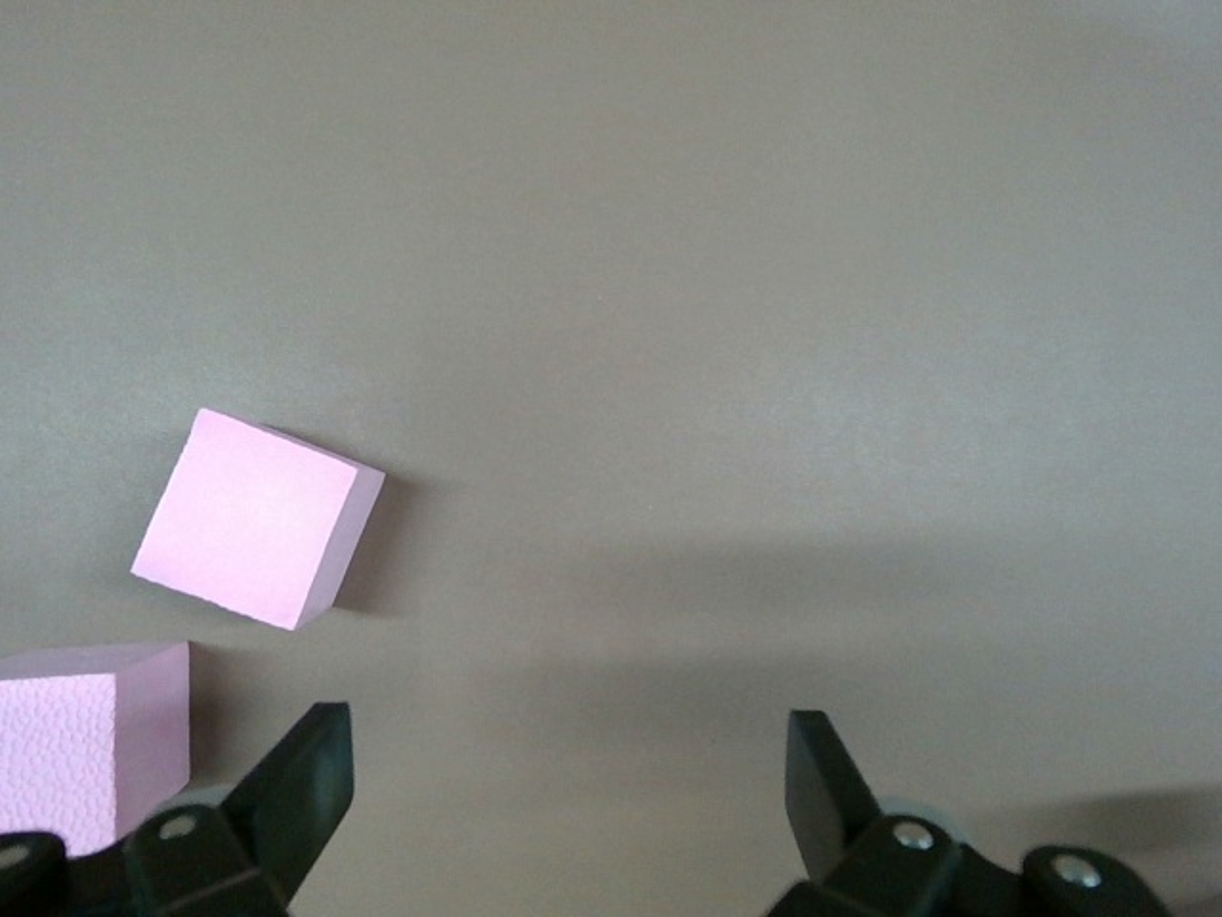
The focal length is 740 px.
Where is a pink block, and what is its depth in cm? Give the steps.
Location: (260, 516)
Endpoints: (225, 609), (290, 437)
Apparent span = sqrt((290 - 225)^2 + (609 - 437)^2) = 184 px
Actual span: about 6.3 cm
Depth = focal length * actual span / apparent span = 740 * 6.3 / 184 = 25.3 cm
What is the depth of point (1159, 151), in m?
0.402
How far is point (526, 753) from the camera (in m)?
0.329
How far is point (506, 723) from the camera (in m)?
0.328
